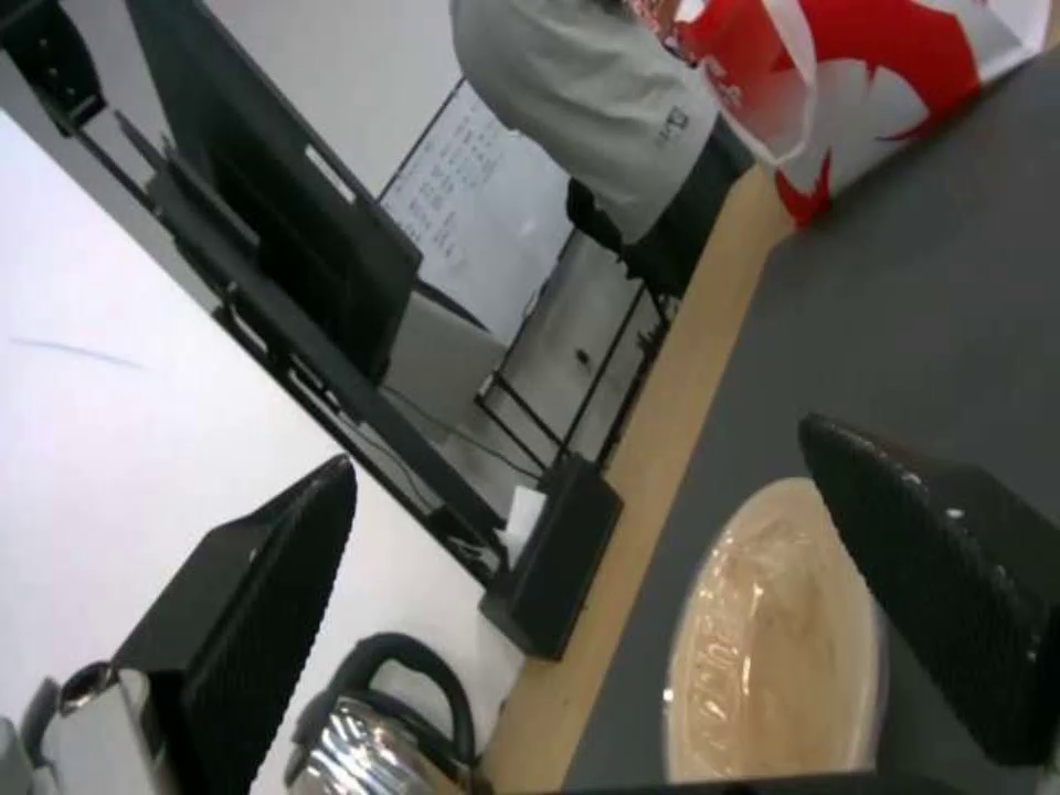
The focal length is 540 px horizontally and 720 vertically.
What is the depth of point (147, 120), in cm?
248.1
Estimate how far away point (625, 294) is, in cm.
348.1
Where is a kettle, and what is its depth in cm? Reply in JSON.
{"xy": [362, 741], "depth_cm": 58.2}
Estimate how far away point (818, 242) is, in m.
0.687
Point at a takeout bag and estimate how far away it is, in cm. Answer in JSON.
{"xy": [826, 86], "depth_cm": 57.9}
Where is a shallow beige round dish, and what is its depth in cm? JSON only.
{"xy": [774, 688], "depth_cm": 35.3}
